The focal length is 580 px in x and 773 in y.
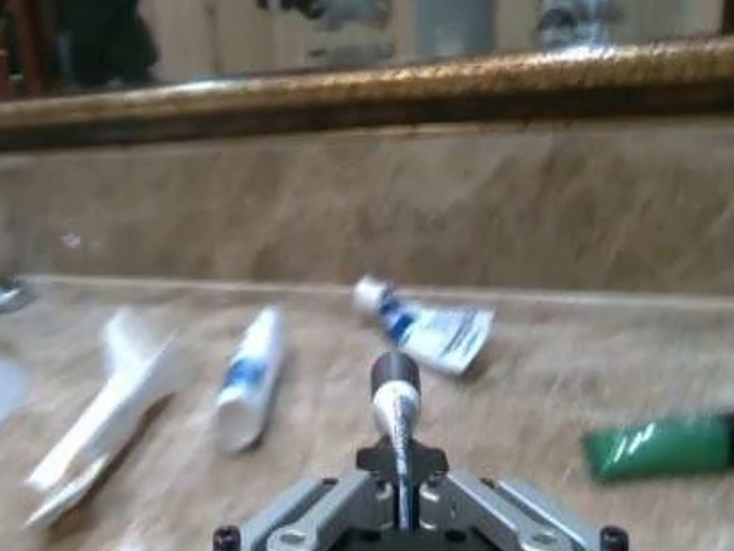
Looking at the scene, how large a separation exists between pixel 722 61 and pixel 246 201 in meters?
0.471

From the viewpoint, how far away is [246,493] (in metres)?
0.398

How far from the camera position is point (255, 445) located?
0.440m

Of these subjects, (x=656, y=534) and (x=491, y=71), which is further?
(x=491, y=71)

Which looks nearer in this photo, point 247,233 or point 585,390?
point 585,390

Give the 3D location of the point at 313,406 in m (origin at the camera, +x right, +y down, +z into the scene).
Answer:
(-0.044, 0.080, 0.472)

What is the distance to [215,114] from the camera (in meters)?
0.626

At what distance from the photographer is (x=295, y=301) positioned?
636 millimetres

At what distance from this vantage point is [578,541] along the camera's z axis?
0.139 m

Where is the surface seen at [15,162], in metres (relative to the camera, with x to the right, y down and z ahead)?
(-0.452, -0.108, 0.738)

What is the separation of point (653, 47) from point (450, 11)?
0.865m

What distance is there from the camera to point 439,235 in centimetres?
59.5

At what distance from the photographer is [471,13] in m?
1.292

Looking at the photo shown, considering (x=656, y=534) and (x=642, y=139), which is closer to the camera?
(x=656, y=534)

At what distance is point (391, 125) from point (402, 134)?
0.013 meters

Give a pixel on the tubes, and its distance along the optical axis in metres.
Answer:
(247, 375), 0.442 metres

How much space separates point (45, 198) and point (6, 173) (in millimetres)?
61

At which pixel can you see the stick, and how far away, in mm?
(109, 416), 420 mm

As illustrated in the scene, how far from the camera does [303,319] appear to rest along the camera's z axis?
0.598m
